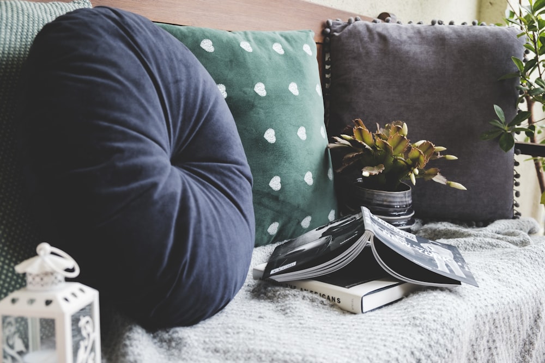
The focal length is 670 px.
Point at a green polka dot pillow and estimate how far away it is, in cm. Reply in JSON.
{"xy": [273, 122], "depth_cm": 121.3}
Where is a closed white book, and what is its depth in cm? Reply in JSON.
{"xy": [350, 289], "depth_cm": 97.6}
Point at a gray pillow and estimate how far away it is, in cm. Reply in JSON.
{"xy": [434, 102], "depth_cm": 144.4}
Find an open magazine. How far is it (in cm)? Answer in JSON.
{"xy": [376, 252], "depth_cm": 99.7}
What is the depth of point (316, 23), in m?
1.55
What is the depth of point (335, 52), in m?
1.50
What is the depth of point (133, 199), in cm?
81.7
